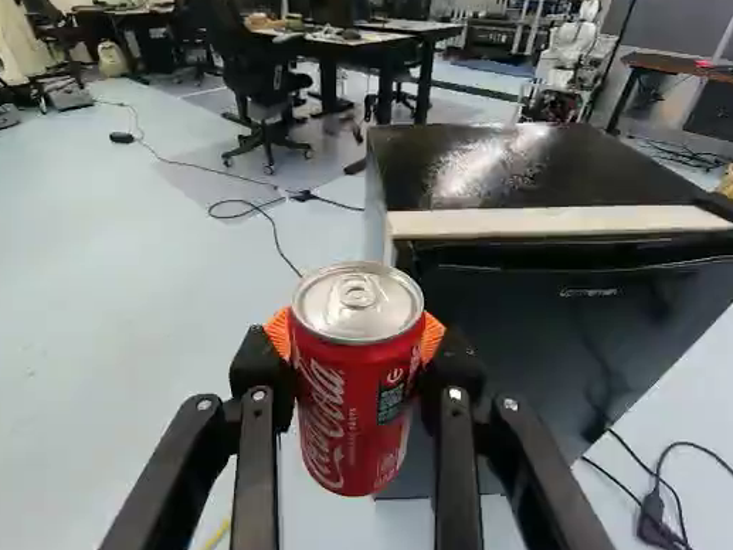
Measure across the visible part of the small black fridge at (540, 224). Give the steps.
Physical size: about 56.5 cm
Edge pixels: (437, 124), (678, 358)
Apparent size = sqrt((678 - 437)^2 + (358 - 124)^2) = 336 px
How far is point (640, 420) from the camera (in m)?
1.033
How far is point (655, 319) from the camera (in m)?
0.458
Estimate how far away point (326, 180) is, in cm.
224.7
